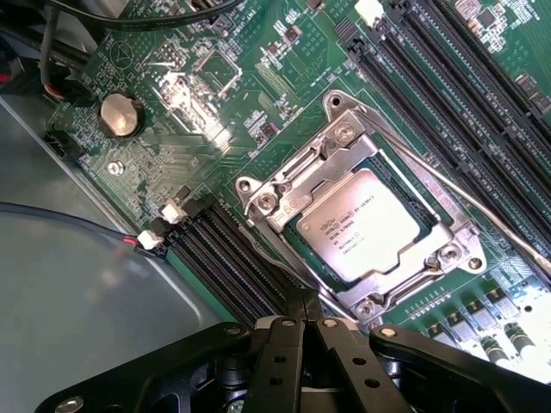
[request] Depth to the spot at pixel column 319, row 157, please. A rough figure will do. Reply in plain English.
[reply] Around 6 inches.
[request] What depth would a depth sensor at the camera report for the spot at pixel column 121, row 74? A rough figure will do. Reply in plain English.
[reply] 6 inches or so.
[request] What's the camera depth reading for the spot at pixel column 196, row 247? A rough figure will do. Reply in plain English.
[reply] I'd say 7 inches.
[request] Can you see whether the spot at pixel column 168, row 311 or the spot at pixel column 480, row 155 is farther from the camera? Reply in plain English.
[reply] It would be the spot at pixel column 168, row 311.
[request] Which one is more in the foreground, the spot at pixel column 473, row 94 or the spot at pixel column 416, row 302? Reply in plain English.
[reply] The spot at pixel column 473, row 94 is the nearer one.
